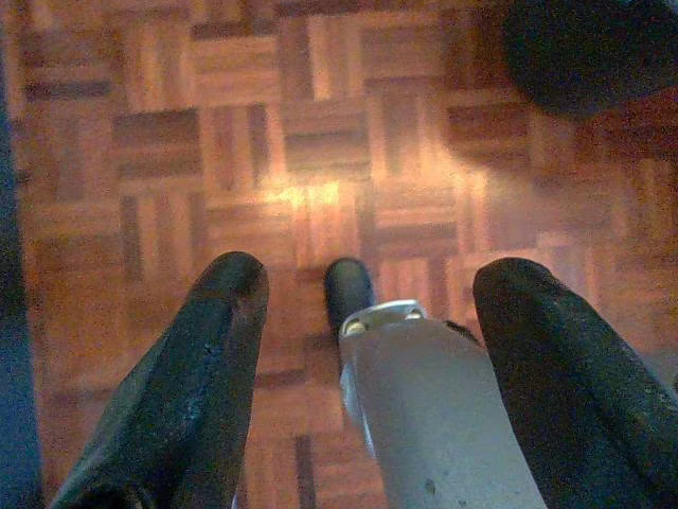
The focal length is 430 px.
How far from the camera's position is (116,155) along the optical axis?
65.0cm

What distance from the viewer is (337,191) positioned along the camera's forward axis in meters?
0.661

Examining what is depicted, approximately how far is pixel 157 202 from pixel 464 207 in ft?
1.540

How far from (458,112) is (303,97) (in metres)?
0.241

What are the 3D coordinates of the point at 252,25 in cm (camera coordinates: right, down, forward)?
(-13.7, -34.7, 65.7)

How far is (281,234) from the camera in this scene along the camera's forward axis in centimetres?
65.8

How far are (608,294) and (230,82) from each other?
0.678 meters

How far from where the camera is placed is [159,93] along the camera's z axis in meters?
0.655

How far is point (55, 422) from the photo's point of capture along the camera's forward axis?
0.621 metres

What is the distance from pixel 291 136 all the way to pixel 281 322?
0.934 feet

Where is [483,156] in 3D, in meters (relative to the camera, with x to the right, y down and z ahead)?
(0.221, -0.152, 0.674)

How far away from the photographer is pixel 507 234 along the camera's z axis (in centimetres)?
67.4

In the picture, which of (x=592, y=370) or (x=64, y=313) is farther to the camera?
(x=64, y=313)

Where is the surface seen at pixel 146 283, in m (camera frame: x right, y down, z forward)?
(-0.292, 0.045, 0.643)

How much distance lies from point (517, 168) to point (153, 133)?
0.563 m

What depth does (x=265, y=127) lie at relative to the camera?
0.658 metres

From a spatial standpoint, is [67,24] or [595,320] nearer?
[595,320]

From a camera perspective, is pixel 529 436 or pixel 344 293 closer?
pixel 529 436

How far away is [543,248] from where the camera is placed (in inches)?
26.68

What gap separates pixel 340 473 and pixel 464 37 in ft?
2.279

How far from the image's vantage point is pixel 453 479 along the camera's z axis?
11.8cm
